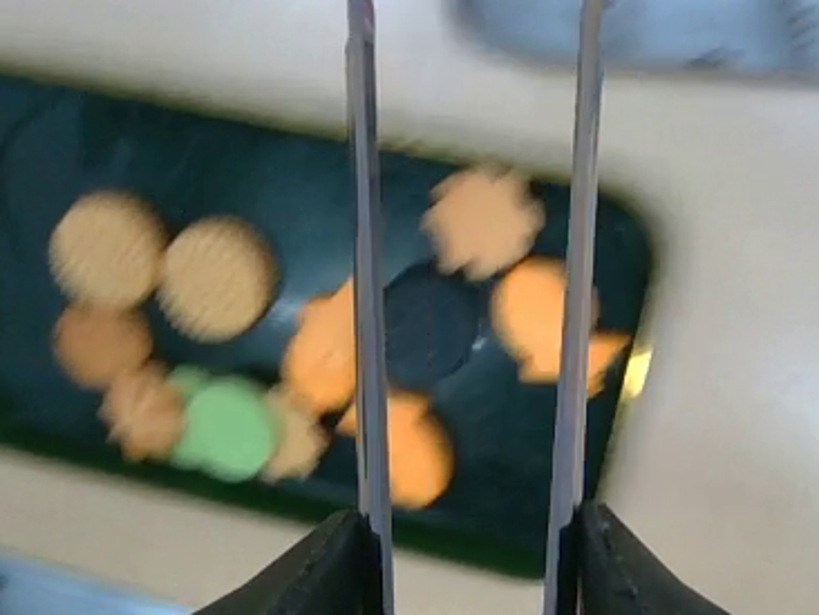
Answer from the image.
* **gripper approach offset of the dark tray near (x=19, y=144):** 25 centimeters
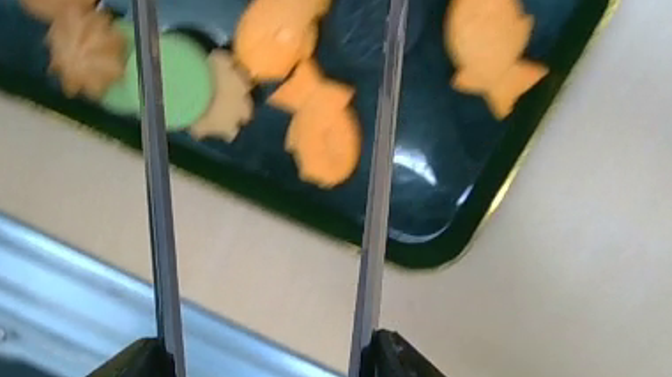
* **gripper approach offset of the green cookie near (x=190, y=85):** 20 centimeters
